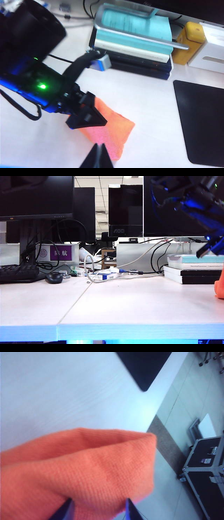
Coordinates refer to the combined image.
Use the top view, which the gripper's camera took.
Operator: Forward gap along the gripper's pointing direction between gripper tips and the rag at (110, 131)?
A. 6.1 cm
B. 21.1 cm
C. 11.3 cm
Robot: B
